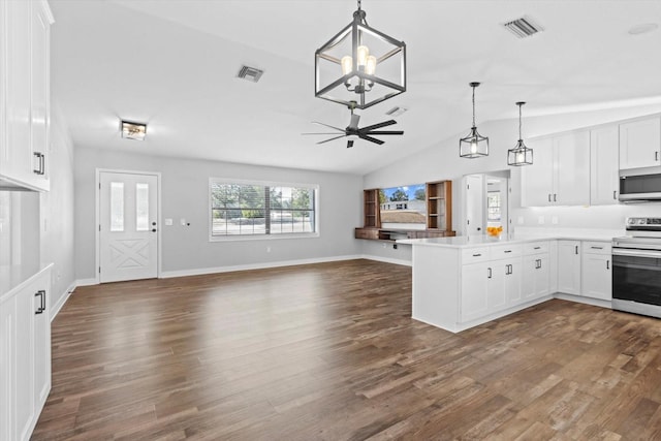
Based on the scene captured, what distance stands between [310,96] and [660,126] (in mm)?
4467

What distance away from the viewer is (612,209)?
186 inches

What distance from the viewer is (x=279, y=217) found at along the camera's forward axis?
323 inches

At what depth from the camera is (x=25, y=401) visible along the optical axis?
1730mm

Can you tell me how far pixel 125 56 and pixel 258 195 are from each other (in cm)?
463

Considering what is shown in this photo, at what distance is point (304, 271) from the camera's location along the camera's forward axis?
289 inches

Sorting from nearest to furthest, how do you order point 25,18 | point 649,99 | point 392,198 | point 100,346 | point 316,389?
point 25,18 → point 316,389 → point 100,346 → point 649,99 → point 392,198

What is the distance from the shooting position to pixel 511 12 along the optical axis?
2660 mm

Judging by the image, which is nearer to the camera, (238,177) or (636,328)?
(636,328)

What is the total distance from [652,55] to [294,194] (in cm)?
670

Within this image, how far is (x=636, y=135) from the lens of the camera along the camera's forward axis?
4.27 m

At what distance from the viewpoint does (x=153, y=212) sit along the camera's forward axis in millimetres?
6523

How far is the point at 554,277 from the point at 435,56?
3613 millimetres

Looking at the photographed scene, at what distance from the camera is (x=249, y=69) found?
12.8ft

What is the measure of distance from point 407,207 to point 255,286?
4358 mm

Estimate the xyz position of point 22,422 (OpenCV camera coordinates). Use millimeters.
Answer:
(-1564, 1027, 1670)

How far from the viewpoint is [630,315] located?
4.08 meters

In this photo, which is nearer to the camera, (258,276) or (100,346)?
(100,346)

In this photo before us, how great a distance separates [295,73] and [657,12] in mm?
3341

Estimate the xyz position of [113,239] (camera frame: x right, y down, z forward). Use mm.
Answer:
(-4069, 348, 6160)

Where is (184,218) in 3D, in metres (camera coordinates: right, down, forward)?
(-3.04, -0.04, 6.85)

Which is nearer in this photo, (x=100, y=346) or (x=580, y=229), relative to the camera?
(x=100, y=346)

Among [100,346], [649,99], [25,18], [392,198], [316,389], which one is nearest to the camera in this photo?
[25,18]
